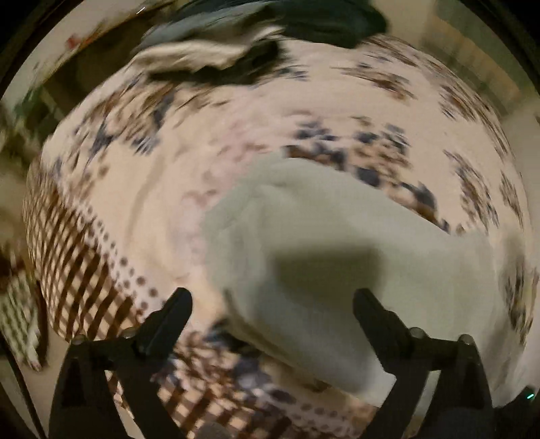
> For the patterned bed sheet near (203, 142) and the surface at (198, 305), which is farther from the camera?
The patterned bed sheet near (203, 142)
> Next, the distance between the patterned bed sheet near (203, 142) and the surface at (267, 366). Measure in m.
~0.286 meters
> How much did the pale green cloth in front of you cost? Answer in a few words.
Can't tell from the photo.
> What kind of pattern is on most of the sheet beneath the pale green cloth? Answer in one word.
Floral
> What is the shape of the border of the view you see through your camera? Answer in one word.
Round
